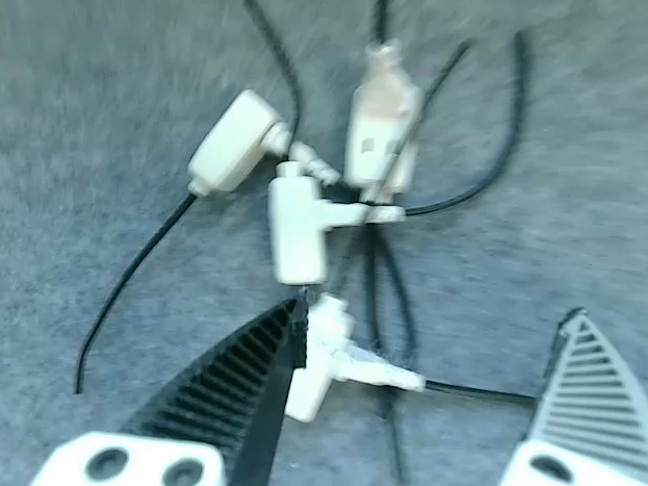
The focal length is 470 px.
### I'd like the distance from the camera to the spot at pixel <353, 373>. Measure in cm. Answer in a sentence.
From the viewpoint of this photo, the spot at pixel <353, 373> is 21.3 centimeters away.

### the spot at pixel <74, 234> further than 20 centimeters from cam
Yes

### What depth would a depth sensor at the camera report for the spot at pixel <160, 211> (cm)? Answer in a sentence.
The spot at pixel <160, 211> lies at roughly 28.0 centimeters from the camera.

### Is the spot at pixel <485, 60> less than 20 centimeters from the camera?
No

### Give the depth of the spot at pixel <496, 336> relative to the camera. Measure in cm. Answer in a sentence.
The distance from the camera to the spot at pixel <496, 336> is 22.8 centimeters.

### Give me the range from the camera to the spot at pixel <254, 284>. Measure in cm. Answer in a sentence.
From the lens, the spot at pixel <254, 284> is about 25.9 centimeters away.

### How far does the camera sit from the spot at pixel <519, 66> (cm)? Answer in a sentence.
The depth at the spot at pixel <519, 66> is 24.8 centimeters.

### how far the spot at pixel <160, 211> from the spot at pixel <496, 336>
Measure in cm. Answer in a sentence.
The actual distance between the spot at pixel <160, 211> and the spot at pixel <496, 336> is close to 19.8 centimeters.

